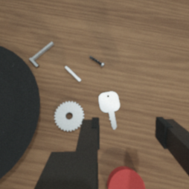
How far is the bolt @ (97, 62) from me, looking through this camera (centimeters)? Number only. 26.0
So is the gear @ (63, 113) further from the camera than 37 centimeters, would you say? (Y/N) N.
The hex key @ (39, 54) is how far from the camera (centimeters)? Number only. 26.3
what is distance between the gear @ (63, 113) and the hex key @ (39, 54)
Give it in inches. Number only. 3.7
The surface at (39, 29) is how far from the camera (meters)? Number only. 0.277
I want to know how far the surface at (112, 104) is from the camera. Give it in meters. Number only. 0.249
